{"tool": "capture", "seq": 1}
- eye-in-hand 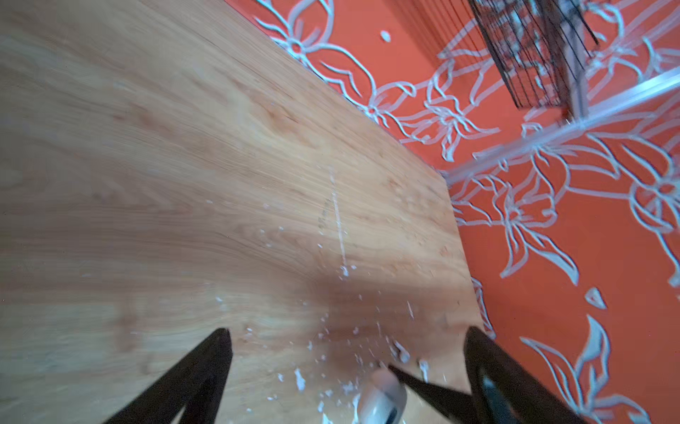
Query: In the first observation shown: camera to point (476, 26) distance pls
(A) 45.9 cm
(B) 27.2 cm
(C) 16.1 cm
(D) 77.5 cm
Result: A
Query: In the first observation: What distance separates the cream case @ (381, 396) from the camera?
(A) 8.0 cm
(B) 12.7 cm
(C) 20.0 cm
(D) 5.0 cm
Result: C
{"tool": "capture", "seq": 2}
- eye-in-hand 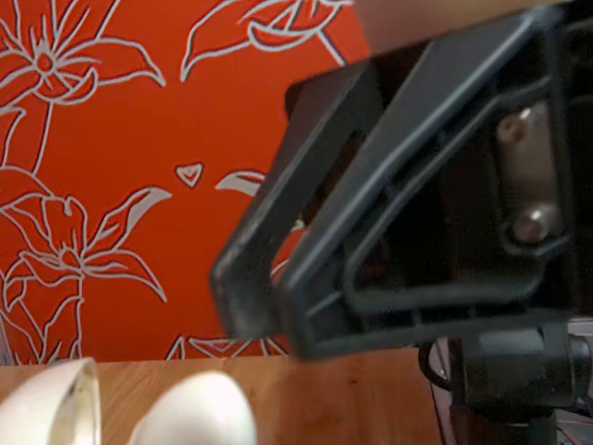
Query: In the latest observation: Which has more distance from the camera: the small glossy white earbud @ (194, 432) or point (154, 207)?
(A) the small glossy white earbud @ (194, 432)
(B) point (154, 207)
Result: B
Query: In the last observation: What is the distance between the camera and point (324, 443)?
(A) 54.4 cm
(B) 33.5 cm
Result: A
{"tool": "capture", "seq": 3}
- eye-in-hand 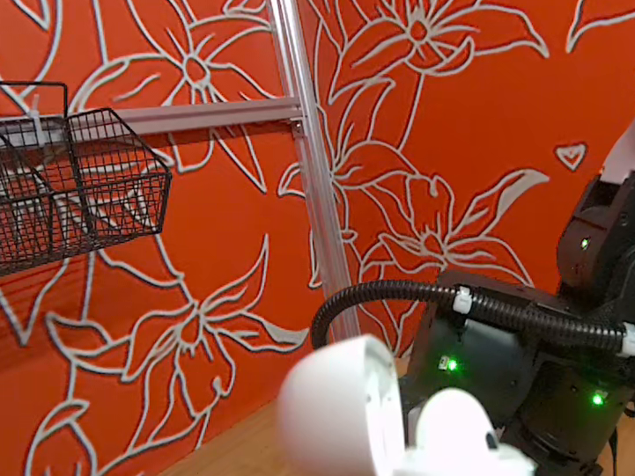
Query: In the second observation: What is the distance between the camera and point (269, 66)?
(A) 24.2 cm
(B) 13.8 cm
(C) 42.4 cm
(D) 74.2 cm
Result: D
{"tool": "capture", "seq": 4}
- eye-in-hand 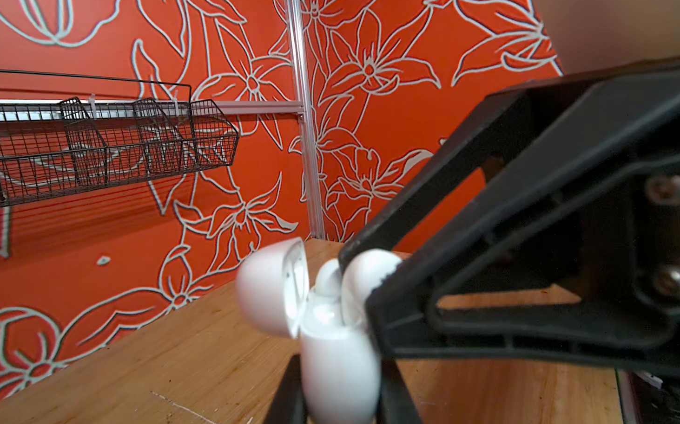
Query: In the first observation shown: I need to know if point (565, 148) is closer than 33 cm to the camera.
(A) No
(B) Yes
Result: A
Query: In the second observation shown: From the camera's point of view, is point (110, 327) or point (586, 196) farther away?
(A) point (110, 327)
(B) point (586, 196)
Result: A
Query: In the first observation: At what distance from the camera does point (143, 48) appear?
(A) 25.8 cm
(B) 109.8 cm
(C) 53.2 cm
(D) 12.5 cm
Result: A
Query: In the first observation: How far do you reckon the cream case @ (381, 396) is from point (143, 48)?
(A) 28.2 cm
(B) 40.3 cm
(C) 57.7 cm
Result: B
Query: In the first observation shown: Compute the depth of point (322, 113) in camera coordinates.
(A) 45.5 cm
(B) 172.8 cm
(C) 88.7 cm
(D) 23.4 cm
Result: A
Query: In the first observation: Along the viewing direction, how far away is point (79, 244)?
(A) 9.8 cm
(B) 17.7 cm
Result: B
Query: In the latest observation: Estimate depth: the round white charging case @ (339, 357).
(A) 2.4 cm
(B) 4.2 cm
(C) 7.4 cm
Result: C
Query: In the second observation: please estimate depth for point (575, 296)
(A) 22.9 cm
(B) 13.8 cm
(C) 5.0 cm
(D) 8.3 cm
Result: B
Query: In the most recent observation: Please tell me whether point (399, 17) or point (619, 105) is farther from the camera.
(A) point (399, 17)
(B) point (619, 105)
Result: A
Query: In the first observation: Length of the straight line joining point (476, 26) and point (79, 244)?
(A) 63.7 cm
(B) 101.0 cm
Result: A
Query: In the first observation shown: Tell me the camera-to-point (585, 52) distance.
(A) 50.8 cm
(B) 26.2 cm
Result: A
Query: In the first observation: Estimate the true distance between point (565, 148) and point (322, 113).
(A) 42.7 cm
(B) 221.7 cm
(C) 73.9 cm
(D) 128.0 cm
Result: C
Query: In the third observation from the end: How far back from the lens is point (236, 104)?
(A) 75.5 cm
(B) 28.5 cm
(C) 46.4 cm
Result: A
